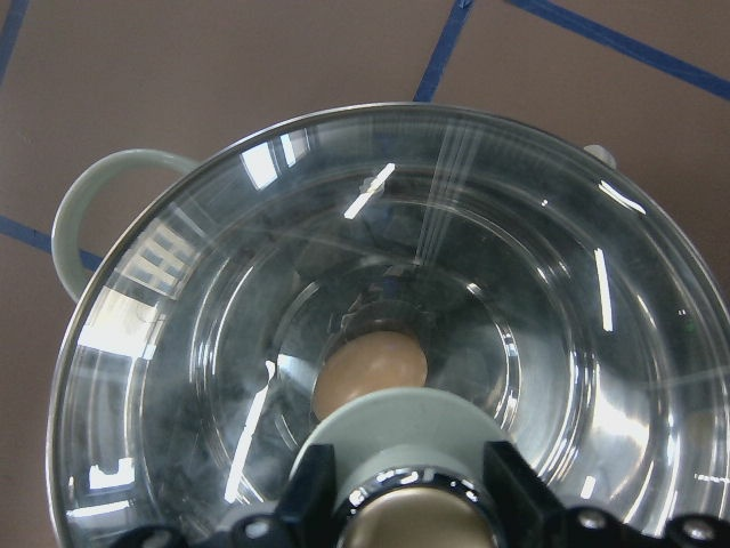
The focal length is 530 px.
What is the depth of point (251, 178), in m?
0.188
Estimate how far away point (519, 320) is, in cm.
25.5
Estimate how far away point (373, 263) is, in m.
0.249
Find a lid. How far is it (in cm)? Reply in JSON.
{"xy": [460, 231], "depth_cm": 23.0}
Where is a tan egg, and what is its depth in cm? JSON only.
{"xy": [381, 360], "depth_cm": 26.2}
